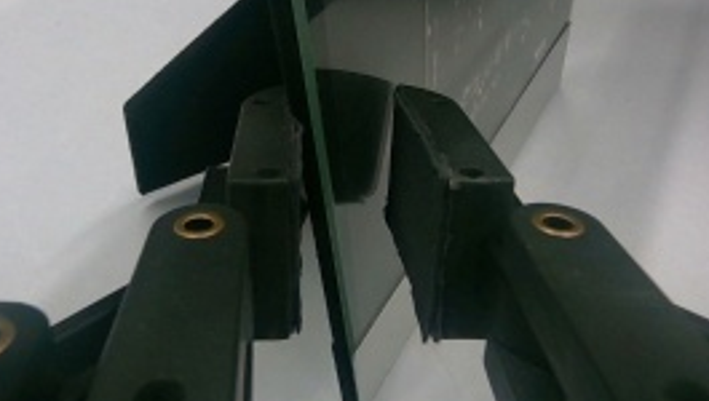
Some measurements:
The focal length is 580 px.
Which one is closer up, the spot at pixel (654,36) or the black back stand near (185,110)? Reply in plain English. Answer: When the spot at pixel (654,36) and the black back stand near (185,110) are compared by distance to the camera, the closer is the black back stand near (185,110).
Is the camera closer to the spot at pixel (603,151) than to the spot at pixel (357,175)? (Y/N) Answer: N
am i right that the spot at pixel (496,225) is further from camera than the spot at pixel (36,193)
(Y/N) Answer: N
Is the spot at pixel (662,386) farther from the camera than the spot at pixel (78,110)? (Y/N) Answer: N
